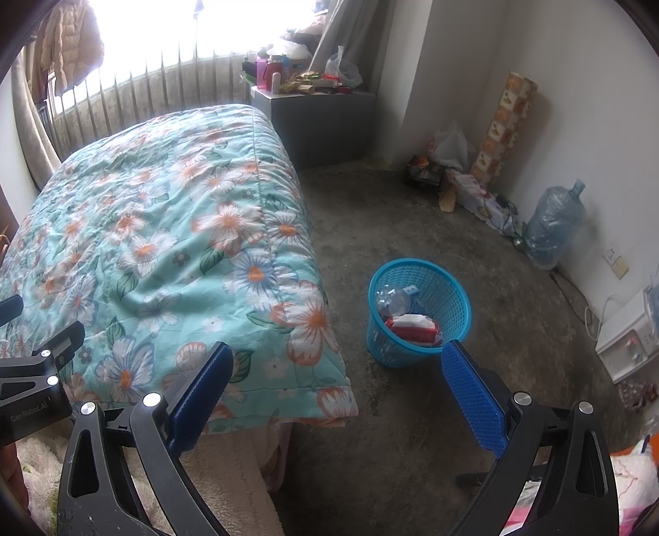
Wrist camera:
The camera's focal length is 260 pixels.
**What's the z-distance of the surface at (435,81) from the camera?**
roughly 39.4 inches

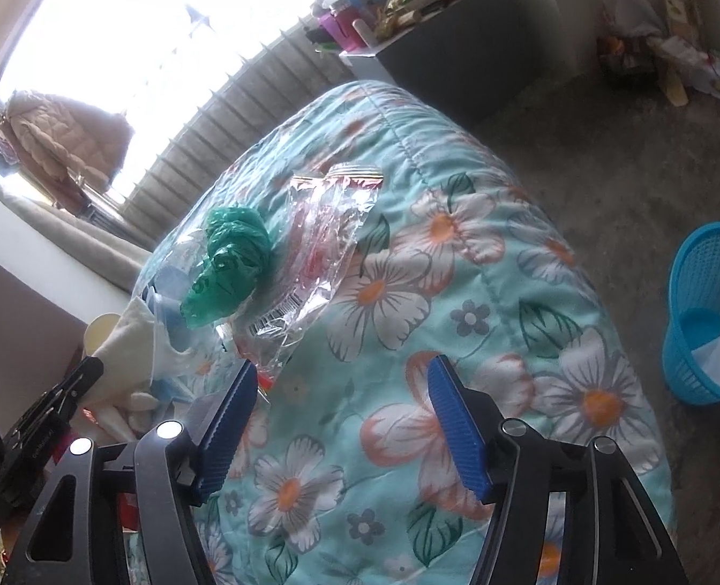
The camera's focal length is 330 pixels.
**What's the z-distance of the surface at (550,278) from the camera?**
roughly 5.5 inches

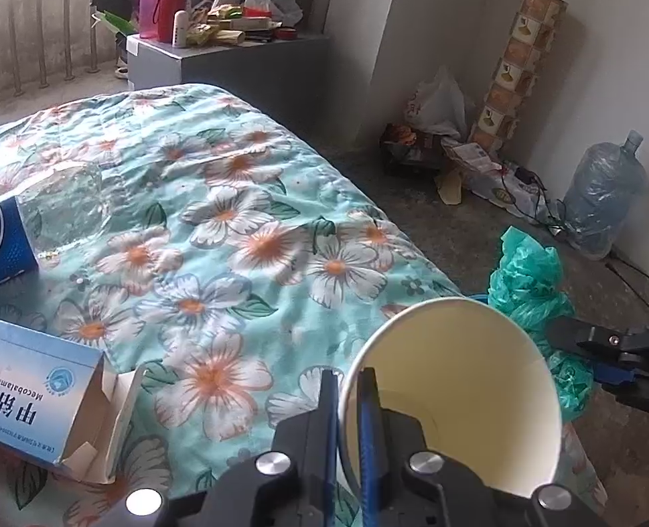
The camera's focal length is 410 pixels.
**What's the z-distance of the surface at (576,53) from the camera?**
roughly 47.8 inches

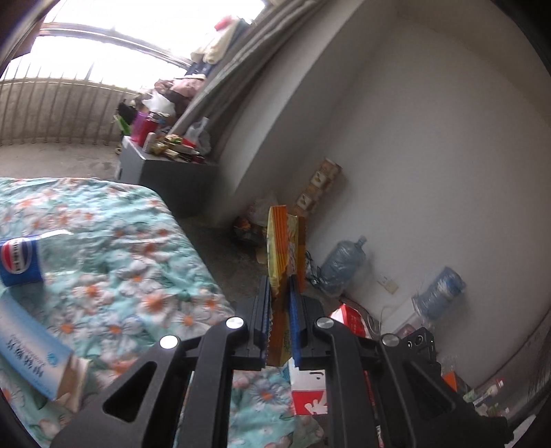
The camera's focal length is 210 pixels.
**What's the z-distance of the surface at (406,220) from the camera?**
roughly 54.8 inches

